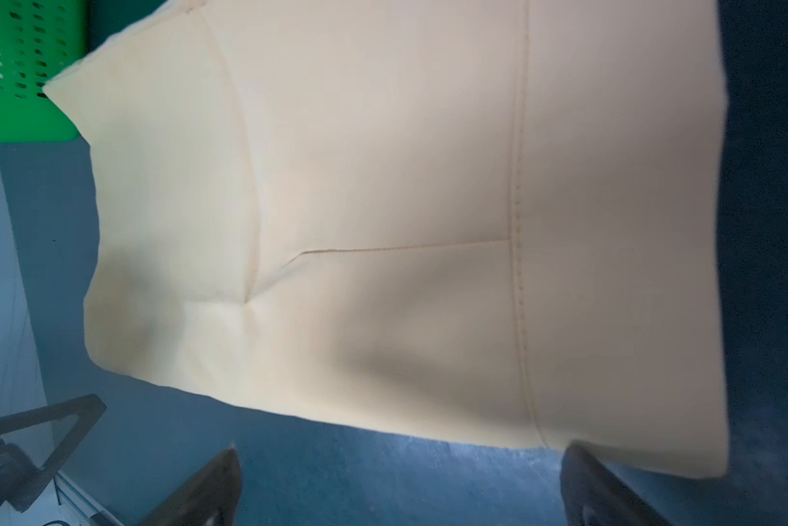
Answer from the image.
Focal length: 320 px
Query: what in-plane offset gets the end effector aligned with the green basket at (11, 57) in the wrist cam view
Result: left by 0.274 m, up by 0.116 m
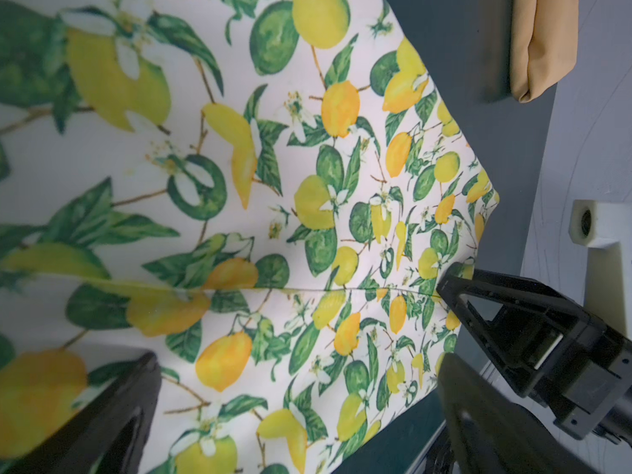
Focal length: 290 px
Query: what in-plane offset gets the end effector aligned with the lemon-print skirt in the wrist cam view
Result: left by 0.034 m, up by 0.056 m
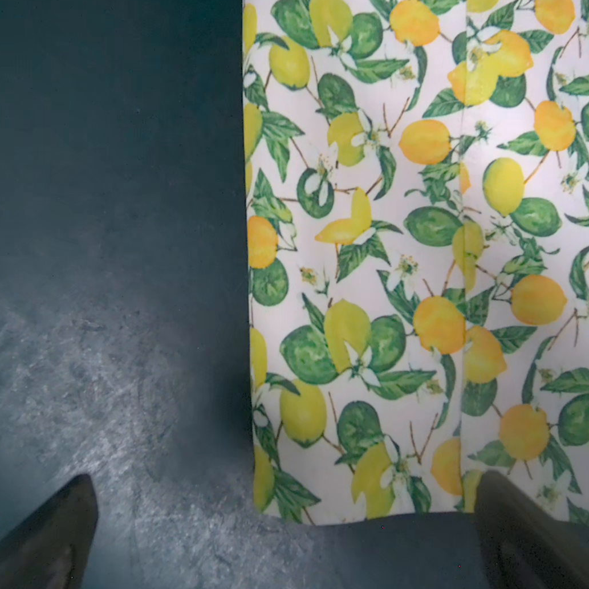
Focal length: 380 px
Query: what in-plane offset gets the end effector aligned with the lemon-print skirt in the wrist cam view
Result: right by 0.118 m, up by 0.067 m
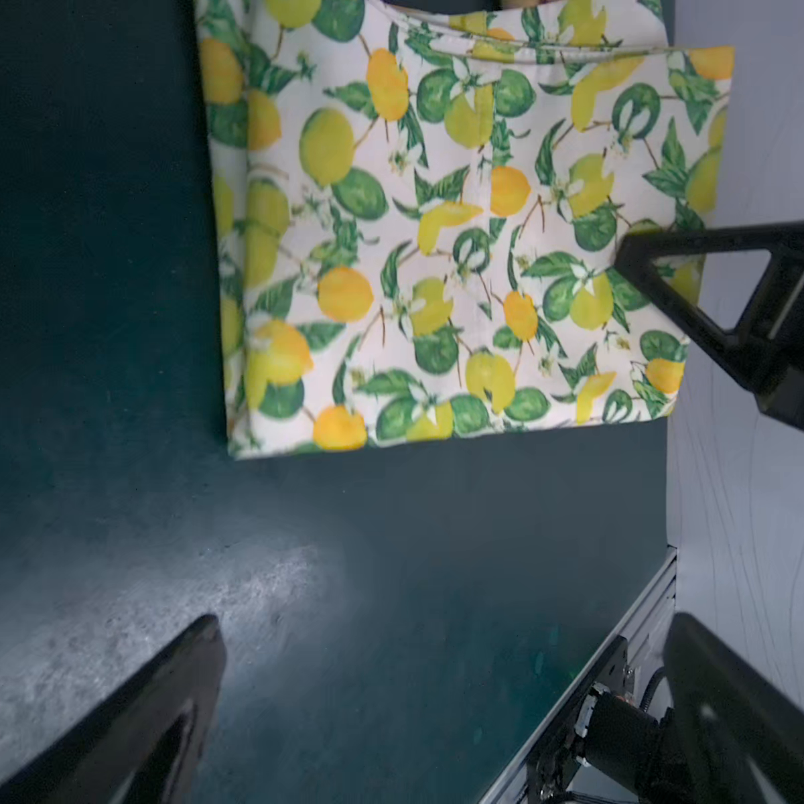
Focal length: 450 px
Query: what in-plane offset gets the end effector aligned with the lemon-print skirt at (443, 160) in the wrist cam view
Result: right by 0.003 m, up by 0.084 m
